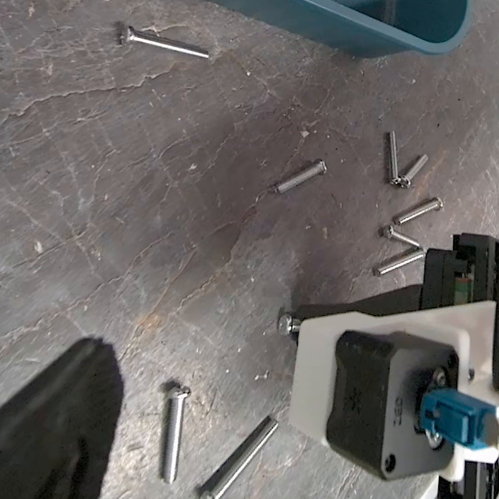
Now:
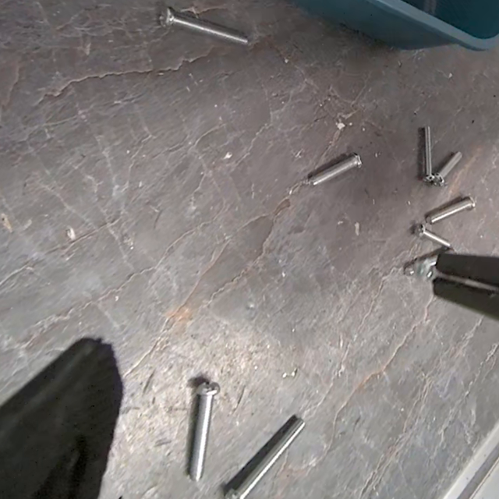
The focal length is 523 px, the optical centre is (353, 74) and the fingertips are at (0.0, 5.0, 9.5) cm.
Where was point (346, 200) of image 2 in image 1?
[313, 205]
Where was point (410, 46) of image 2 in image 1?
[371, 54]
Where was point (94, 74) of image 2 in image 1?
[57, 93]
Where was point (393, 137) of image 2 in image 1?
[358, 143]
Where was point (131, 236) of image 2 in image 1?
[98, 247]
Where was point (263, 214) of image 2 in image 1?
[230, 221]
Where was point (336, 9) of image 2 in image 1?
[295, 23]
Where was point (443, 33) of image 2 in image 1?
[400, 41]
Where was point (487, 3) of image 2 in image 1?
[443, 11]
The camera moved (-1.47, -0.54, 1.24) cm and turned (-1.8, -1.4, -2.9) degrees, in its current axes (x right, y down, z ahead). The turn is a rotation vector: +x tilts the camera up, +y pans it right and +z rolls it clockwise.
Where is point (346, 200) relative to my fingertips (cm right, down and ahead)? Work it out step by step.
Same point in image 1: (313, 205)
Lens distortion: small
Without the rotation = (313, 205) rotated by (1.8, 1.4, 2.9) degrees = (320, 186)
Parallax in x = 320 - 346 = -26 px
Pixels from centre = 320 - 353 = -33 px
Depth = (focal length * move right - pixels from centre * move ahead) / parallax = (523 * (-1.47) - (-33) * 1.24) / (-26) = (-768.81 - (-40.92)) / (-26) = -727.89 / (-26) = 28.0 cm
Right of the camera: about -0.4 cm
Down from the camera: about 6.3 cm
From the fingertips = (right, down, depth) - fingertips = (-0.4, 6.3, 28.0) - (0.0, 5.0, 9.5) = (-0.4, 1.3, 18.5) cm
Would the fingertips close on that exact spot? no
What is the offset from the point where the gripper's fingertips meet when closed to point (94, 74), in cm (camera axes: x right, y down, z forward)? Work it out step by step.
Same point in image 1: (57, 93)
Lens distortion: small
Without the rotation = (57, 93) rotated by (1.8, 1.4, 2.9) degrees = (74, 62)
Parallax in x = 74 - 94 = -20 px
Pixels from centre = 74 - 353 = -279 px
Depth = (focal length * move right - pixels from centre * move ahead) / parallax = (523 * (-1.47) - (-279) * 1.24) / (-20) = (-768.81 - (-345.96)) / (-20) = -422.85 / (-20) = 21.1 cm
Right of the camera = (x - centre x) * depth / focal length = (94 - 353) * 21.1 / 523 = -10.4 cm
Down from the camera = (y - centre y) * depth / focal length = (74 - 74) * 21.1 / 523 = 0.0 cm
From the fingertips = (right, down, depth) - fingertips = (-10.4, 0.0, 21.1) - (0.0, 5.0, 9.5) = (-10.4, -5.0, 11.6) cm
Would the fingertips close on that exact spot? no
